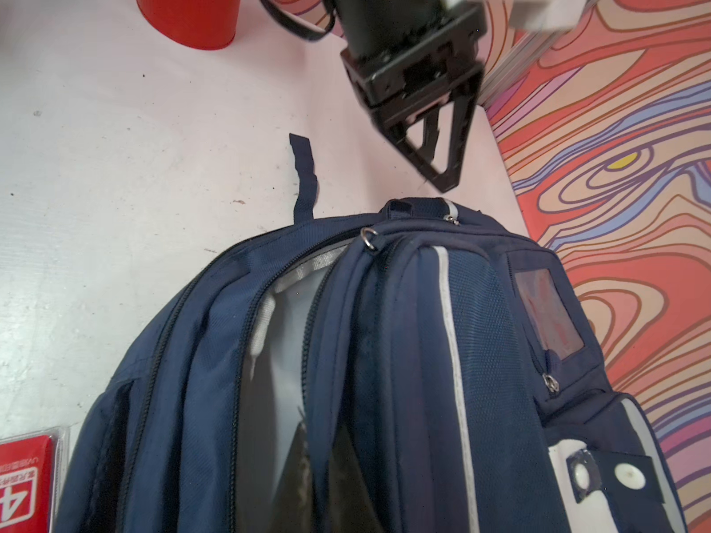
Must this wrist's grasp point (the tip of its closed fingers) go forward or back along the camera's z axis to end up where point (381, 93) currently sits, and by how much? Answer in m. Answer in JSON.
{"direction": "forward", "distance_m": 0.076}

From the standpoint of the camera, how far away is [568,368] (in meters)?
0.262

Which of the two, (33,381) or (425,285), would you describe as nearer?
(425,285)

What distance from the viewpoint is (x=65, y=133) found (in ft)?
0.710

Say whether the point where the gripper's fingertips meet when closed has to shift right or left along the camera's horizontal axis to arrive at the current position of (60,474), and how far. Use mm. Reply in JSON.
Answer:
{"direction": "left", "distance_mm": 158}

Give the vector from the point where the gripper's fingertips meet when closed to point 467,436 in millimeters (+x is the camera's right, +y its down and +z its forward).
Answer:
(48, 6, 16)

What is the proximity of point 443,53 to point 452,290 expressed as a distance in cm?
12.5

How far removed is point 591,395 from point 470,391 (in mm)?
215

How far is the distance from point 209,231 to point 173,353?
156mm

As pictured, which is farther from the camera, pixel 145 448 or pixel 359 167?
pixel 359 167

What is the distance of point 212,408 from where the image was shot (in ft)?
0.342

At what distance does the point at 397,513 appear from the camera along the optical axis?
0.080 m

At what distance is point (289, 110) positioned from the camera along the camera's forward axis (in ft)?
1.159

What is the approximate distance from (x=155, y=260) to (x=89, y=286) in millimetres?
44

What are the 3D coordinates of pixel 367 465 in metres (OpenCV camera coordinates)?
(0.003, 0.053, 0.086)

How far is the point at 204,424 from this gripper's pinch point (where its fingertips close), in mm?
47

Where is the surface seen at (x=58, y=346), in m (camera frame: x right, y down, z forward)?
(-0.188, 0.047, 0.172)

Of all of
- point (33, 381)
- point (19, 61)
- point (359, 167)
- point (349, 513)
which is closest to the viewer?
point (349, 513)

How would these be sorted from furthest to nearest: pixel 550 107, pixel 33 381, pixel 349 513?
pixel 550 107
pixel 33 381
pixel 349 513

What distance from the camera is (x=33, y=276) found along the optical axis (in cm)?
17.6

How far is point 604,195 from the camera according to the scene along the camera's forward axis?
0.479 m

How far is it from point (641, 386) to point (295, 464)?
523mm

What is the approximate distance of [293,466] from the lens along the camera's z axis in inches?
2.80

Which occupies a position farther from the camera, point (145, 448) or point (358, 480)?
point (145, 448)

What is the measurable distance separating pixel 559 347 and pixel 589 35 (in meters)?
0.531

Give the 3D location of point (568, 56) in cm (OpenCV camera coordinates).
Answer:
(36.1, -33.6, 54.8)

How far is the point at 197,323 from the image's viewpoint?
123 mm
